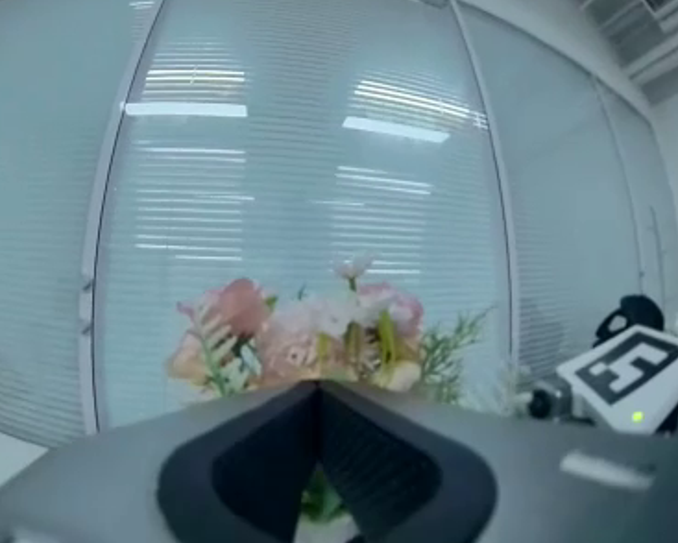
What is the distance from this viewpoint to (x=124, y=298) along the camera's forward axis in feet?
1.722

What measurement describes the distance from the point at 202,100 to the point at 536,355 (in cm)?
128.6

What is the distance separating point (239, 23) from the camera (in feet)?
2.092

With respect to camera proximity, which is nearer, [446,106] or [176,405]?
[176,405]

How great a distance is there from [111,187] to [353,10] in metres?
0.989

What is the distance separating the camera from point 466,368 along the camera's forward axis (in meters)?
0.767

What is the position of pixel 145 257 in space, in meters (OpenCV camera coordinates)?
(-0.442, -0.026, 0.544)

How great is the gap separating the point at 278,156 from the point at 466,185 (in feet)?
1.864

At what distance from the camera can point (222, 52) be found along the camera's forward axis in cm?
61.9

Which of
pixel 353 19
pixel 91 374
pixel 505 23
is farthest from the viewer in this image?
pixel 505 23

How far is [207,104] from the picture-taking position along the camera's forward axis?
602mm

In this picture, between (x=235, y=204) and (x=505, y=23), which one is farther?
(x=505, y=23)

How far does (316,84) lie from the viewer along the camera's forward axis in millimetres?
694

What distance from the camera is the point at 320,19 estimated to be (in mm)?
716

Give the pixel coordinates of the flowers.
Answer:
[303,340]

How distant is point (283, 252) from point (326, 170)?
24.0 cm

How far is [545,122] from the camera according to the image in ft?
3.136

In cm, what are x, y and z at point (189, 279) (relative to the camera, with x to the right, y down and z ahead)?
(-33.7, 2.3, 57.4)
